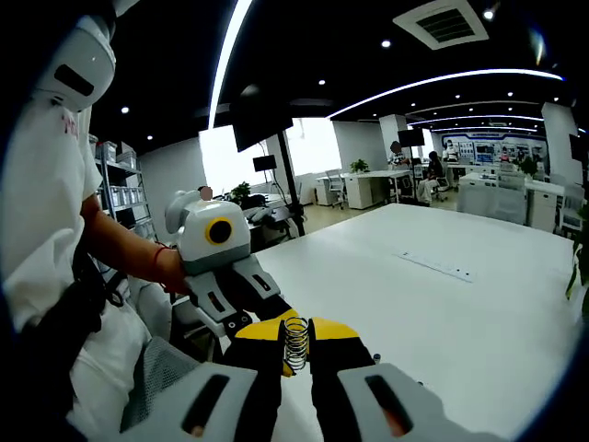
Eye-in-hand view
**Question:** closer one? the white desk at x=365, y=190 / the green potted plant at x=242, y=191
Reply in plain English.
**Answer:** Closer: the green potted plant

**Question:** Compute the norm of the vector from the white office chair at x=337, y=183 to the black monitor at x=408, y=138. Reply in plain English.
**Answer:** Best guess: 2.008 meters.

